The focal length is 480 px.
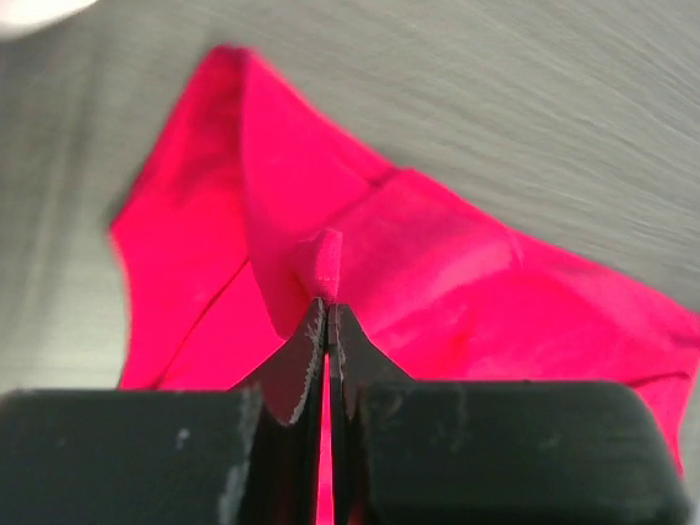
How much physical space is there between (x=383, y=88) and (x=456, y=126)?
0.219 feet

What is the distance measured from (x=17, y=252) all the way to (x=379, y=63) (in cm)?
22.6

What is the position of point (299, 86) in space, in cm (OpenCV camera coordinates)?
(-2.9, -10.2, 27.5)

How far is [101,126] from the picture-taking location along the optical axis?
0.746 feet

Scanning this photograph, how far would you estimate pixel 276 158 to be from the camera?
0.897 feet

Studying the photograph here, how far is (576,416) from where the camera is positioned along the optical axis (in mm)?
34

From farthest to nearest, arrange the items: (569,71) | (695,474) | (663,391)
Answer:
(663,391), (569,71), (695,474)

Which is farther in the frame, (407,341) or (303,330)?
(407,341)

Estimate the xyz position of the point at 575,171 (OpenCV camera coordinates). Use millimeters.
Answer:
(195, -79, 416)

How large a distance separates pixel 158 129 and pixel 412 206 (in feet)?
0.55

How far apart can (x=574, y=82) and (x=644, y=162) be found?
13.3 cm

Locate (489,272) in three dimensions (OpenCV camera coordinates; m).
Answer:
(0.107, 0.008, 0.370)

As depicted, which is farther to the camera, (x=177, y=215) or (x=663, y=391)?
(x=663, y=391)

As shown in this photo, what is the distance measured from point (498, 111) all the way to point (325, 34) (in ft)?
0.49

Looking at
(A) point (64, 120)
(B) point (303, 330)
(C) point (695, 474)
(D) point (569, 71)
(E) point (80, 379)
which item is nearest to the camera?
(C) point (695, 474)

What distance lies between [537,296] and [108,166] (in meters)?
0.34

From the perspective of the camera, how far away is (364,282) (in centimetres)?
31.2

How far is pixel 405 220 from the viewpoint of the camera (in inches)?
12.80

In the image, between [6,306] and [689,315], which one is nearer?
[6,306]

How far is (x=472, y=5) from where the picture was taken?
0.33 metres

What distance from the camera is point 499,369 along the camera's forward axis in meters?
0.40

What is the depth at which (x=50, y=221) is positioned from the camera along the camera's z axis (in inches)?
8.83

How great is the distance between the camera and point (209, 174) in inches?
10.14
